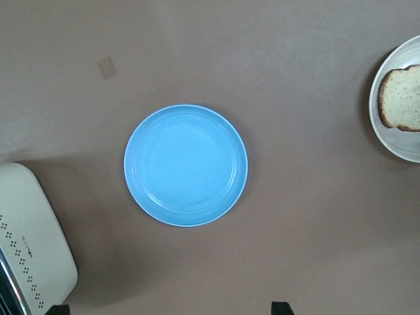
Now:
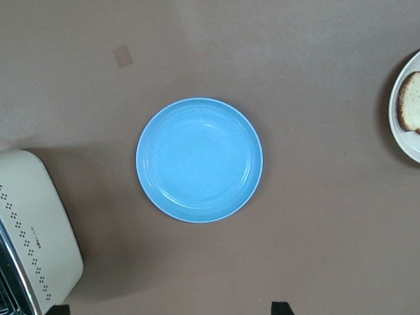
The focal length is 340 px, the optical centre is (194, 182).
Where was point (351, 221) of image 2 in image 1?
[339, 219]
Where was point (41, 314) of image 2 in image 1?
out of view
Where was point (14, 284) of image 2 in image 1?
[6, 292]
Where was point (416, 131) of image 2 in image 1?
[397, 127]
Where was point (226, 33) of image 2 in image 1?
[206, 41]
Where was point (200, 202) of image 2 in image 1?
[189, 206]
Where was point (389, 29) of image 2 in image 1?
[366, 29]
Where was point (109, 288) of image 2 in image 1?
[104, 295]
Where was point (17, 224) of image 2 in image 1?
[8, 234]
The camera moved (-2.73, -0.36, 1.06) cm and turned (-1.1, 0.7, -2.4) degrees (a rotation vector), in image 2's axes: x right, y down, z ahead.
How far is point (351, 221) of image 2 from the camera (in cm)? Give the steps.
Match in image 1: (339, 219)
Lens distortion: small
Without the rotation = (339, 219) rotated by (1.1, -0.7, 2.4) degrees = (332, 218)
Parallax in x = 332 - 351 = -19 px
Pixels from centre = 332 - 194 = 138 px
Depth = (focal length * move right - pixels from centre * move ahead) / parallax = (340 * (-2.73) - 138 * 1.06) / (-19) = (-928.2 - 146.28) / (-19) = -1074.48 / (-19) = 56.6 cm
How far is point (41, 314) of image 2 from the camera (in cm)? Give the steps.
Match in image 1: out of view, so can't triangulate
Depth ~ 42.7 cm
